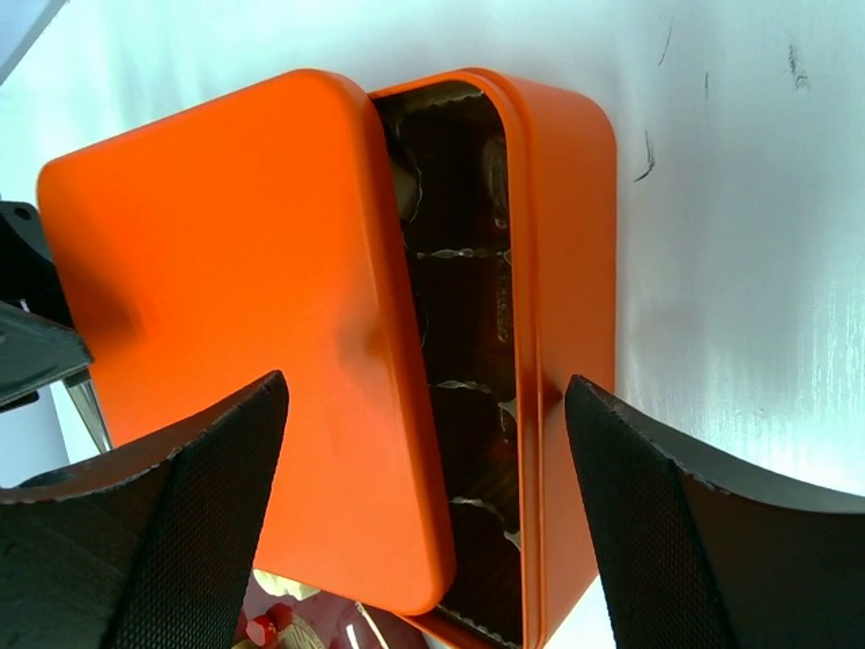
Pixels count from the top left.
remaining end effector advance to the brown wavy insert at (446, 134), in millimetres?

70 millimetres

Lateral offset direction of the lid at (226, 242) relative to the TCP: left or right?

Left

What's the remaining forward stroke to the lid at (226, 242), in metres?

0.051 metres

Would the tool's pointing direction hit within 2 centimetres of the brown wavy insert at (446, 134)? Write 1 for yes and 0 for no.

0

